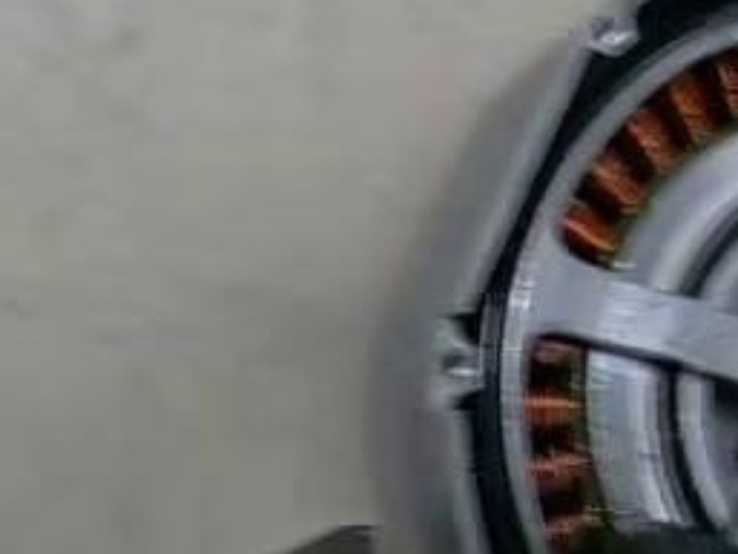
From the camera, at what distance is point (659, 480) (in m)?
0.103

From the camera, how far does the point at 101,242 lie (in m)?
0.113

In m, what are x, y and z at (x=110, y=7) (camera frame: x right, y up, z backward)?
(-0.026, 0.027, -0.118)

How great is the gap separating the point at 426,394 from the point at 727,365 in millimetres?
28

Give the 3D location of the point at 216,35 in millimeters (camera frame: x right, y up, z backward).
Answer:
(-16, 25, -121)

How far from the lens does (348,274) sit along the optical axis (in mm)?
121

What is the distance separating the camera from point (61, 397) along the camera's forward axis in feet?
0.357

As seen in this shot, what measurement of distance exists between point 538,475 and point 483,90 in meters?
0.048

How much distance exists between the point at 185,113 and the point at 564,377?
0.047m

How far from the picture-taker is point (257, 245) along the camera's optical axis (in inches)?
4.66

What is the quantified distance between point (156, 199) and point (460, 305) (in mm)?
35

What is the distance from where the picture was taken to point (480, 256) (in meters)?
0.102

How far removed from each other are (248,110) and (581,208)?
0.037m

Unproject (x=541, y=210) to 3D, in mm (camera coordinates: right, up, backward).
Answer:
(16, 6, -103)

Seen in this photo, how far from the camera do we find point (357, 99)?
12.5 centimetres

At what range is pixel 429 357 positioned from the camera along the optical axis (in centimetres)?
10.0

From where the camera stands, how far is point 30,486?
4.19 inches
